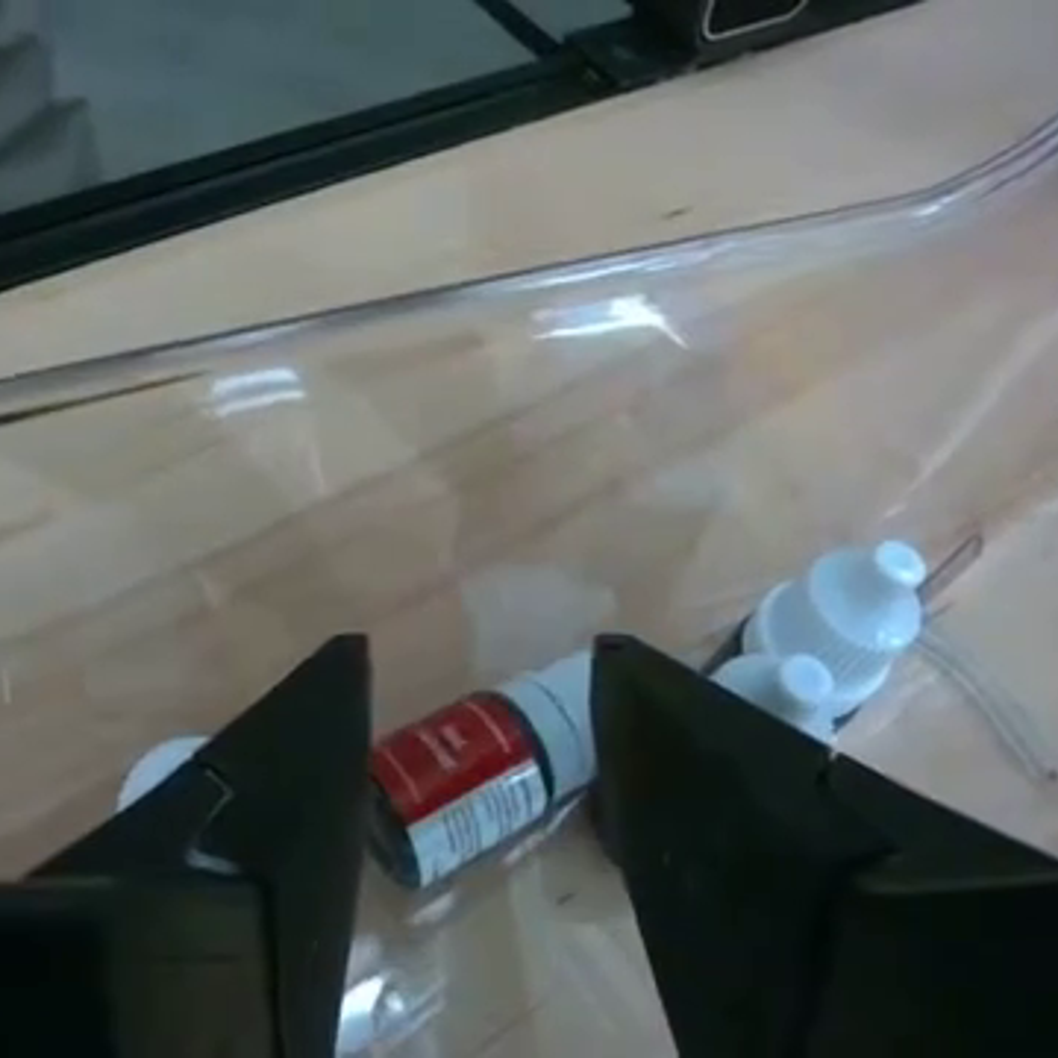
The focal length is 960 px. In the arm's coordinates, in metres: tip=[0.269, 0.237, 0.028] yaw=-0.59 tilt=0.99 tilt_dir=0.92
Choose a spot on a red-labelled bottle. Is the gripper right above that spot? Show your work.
Red-labelled bottle: pixel (483, 777)
Where the gripper would land: (481, 743)
Offset right in the picture ~ 0.000 m
Offset up in the picture ~ -0.004 m
Picture right, in the arm's axes = (cos(yaw), sin(yaw)) = (cos(-0.59), sin(-0.59)) = (0.831, -0.556)
Picture up, in the arm's axes = (-sin(yaw), cos(yaw)) = (0.556, 0.831)
Move = offset right * picture right + offset up * picture up = 0.000 * (0.831, -0.556) + (-0.004) * (0.556, 0.831) = (-0.002, -0.003) m
Target = tip + move = (0.269, 0.237) + (-0.002, -0.003) = (0.267, 0.234) m
Distance to move = sqrt((-0.002)**2 + (-0.003)**2) = 0.004 m
Lined up (within 0.02 m)? 0.004 < 0.02, so yes
